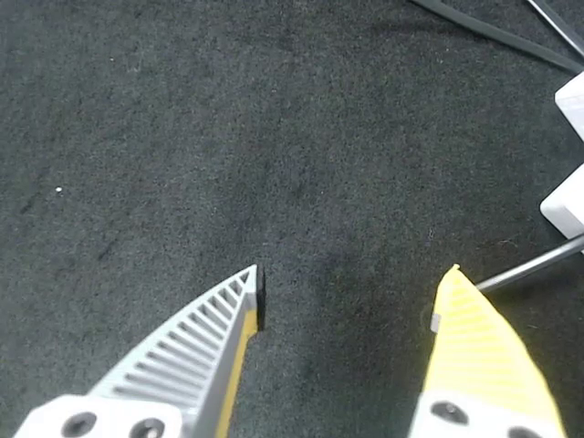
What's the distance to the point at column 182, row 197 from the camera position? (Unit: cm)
17.5 centimeters
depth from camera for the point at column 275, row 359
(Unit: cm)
16.3 centimeters
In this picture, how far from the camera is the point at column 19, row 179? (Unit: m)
0.180 meters
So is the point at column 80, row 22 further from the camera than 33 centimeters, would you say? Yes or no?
No
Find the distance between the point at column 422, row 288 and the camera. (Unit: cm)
16.4 centimeters
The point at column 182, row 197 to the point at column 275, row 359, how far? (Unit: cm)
7.6 centimeters
